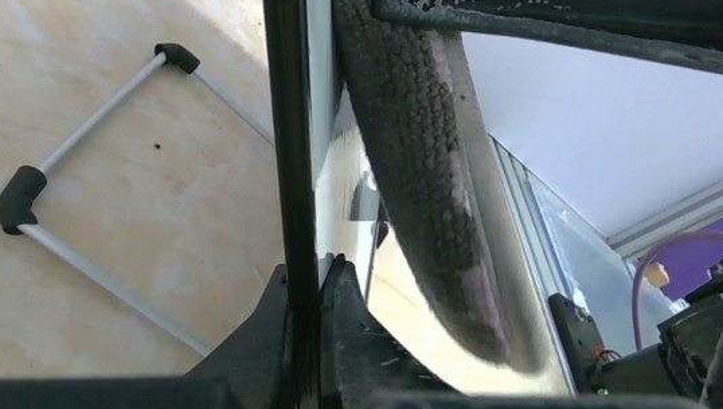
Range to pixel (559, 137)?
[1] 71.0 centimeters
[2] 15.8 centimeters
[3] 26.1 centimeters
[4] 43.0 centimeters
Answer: 1
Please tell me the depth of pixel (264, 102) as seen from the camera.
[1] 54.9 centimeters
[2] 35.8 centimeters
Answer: 2
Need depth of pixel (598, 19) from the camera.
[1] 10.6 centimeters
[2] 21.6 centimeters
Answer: 1
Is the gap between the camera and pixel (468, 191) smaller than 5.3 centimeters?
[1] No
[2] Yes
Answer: 1
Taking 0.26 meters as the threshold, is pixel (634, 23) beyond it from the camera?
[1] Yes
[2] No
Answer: 2
